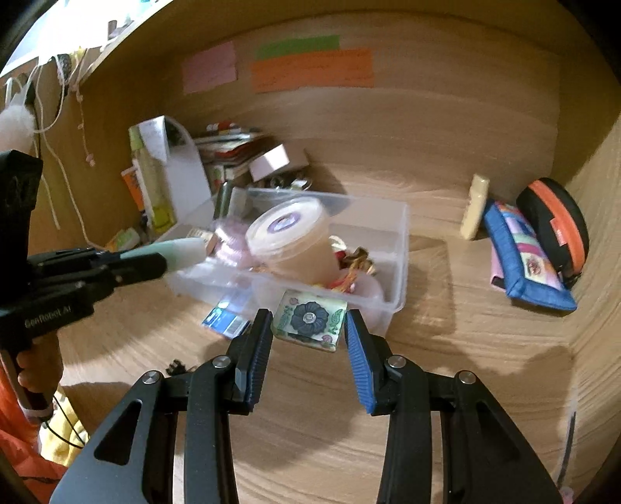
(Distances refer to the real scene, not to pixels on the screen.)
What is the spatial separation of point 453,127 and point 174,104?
0.56m

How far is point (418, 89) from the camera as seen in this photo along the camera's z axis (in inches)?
9.99

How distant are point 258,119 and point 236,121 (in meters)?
0.05

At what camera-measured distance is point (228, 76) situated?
331 millimetres

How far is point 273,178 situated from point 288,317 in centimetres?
28.5

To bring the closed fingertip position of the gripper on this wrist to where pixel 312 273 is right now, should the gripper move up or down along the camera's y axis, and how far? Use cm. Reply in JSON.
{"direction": "up", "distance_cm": 2.5}

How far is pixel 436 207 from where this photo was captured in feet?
1.16

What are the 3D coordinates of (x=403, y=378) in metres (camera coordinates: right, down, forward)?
(0.031, 0.039, 0.066)

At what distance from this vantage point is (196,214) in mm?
285

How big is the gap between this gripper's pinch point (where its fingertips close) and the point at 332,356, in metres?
0.09

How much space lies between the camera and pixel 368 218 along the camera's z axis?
0.29 meters

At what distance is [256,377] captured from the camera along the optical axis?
7.4 cm

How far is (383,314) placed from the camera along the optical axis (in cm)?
15.8

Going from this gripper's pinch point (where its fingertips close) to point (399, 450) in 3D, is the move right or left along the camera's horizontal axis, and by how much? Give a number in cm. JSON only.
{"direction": "right", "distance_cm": 2.1}

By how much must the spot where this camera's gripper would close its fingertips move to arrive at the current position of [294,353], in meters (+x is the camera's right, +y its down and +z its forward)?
(-0.013, 0.051, 0.078)

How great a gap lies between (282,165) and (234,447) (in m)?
0.35

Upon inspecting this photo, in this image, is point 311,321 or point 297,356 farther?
point 297,356

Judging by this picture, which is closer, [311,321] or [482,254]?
[311,321]

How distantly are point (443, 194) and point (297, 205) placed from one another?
273 mm

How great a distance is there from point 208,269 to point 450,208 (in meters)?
0.37

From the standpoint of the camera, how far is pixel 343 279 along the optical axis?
0.19 metres

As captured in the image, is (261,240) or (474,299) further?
(474,299)

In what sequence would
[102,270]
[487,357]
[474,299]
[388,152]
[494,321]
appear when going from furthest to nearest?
1. [388,152]
2. [474,299]
3. [494,321]
4. [487,357]
5. [102,270]

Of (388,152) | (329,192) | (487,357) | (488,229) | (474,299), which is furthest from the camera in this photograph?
(329,192)

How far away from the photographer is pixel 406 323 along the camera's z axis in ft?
0.72

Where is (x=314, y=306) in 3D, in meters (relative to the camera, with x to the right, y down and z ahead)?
(0.004, 0.025, 0.122)

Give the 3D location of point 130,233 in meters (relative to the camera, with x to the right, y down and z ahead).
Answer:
(-0.334, -0.046, 0.364)
